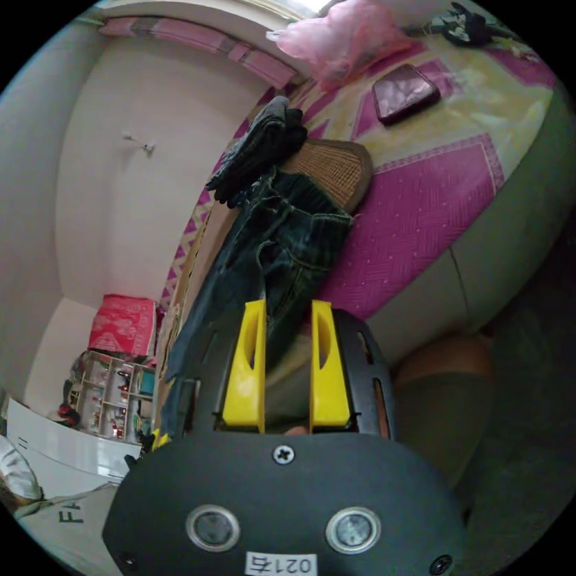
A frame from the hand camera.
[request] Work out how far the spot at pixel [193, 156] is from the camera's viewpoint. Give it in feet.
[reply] 5.3 feet
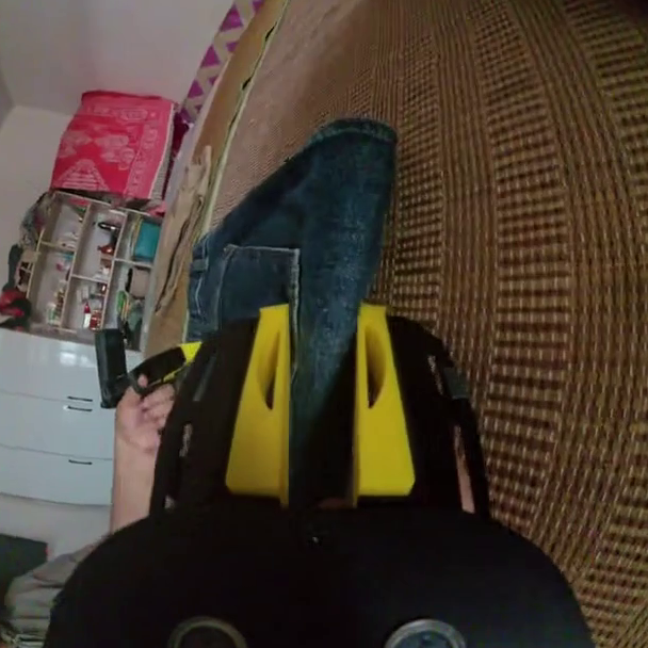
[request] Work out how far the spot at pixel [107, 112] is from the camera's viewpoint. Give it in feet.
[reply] 5.7 feet
